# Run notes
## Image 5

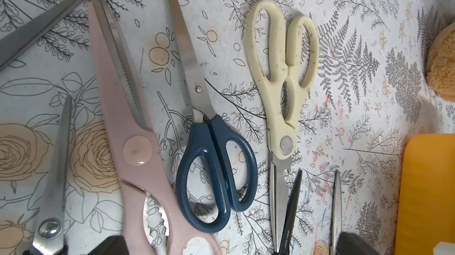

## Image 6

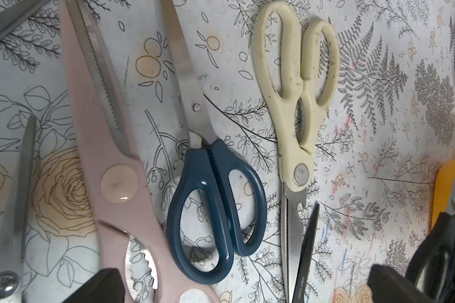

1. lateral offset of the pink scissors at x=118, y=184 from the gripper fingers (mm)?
Left: 56 mm
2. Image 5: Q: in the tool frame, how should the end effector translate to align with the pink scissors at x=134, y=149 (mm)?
Left: 53 mm, up: 12 mm
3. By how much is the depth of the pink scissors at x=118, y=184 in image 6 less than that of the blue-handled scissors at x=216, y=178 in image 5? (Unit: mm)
30 mm
